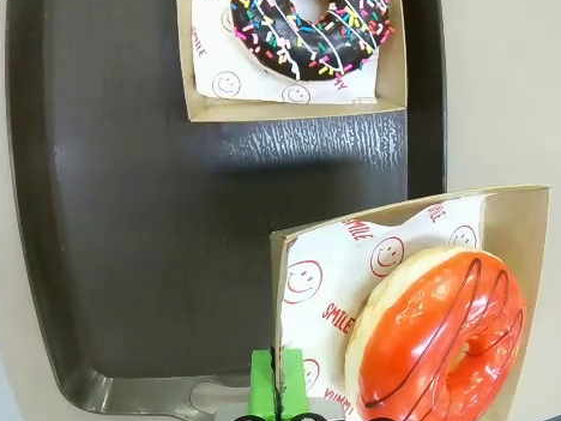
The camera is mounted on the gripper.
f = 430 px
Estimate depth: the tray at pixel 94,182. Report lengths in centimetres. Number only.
28.4

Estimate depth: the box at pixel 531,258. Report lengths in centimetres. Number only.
18.1

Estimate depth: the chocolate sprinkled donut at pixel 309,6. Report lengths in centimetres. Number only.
24.5

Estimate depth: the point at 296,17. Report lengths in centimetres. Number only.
23.3

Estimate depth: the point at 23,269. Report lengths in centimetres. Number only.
29.2

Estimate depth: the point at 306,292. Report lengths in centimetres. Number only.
15.1

